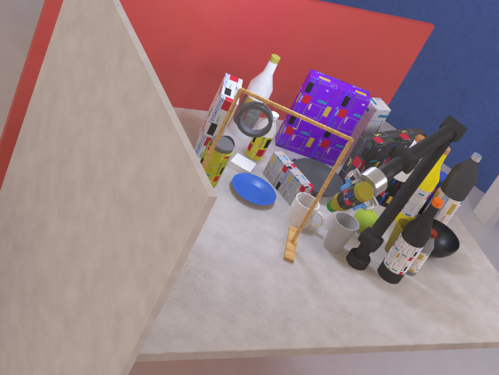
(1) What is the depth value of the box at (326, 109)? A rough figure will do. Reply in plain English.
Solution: Looks like 3.1 m.
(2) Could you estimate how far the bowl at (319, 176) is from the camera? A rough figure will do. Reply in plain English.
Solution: Around 3.1 m.
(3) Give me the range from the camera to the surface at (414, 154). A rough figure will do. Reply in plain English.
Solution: It's about 2.5 m away.
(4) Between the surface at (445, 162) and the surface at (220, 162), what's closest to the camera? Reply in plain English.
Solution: The surface at (220, 162) is the nearer one.
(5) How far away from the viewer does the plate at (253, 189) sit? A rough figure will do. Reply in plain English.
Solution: Depth: 2.9 m.
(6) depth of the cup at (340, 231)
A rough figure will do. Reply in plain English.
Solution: The camera is 2.8 m from the cup at (340, 231).
